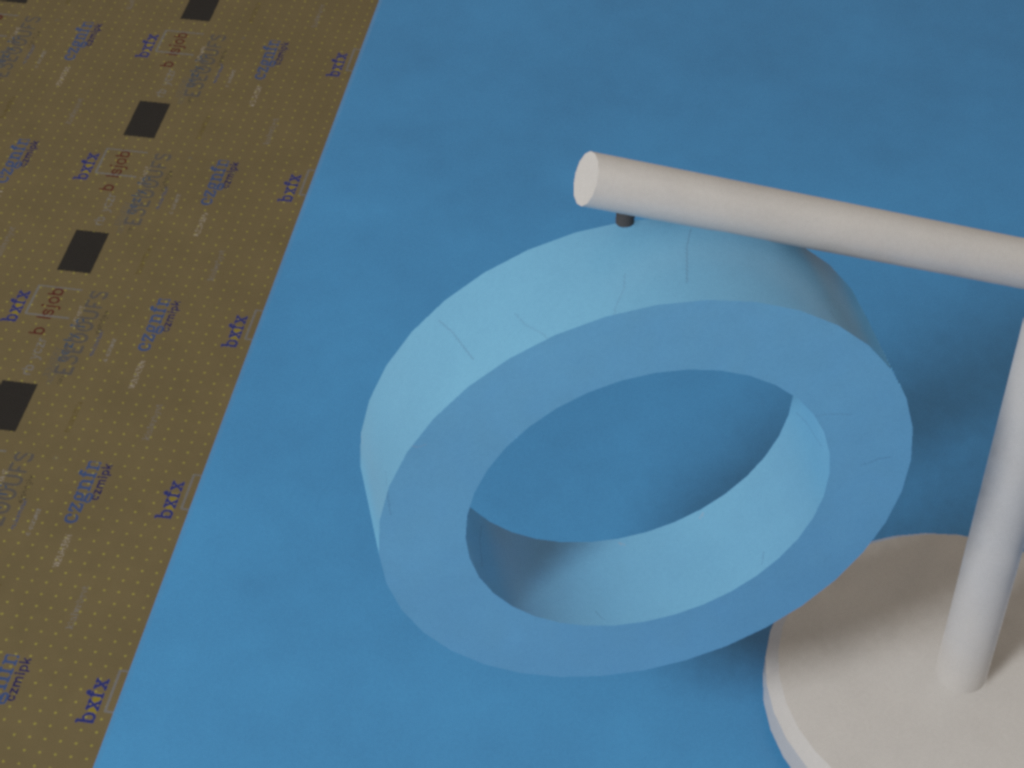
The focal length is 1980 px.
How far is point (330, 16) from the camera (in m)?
2.31
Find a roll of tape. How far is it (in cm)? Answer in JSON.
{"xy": [592, 340], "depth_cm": 36.4}
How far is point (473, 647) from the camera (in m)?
0.42
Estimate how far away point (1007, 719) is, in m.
0.50
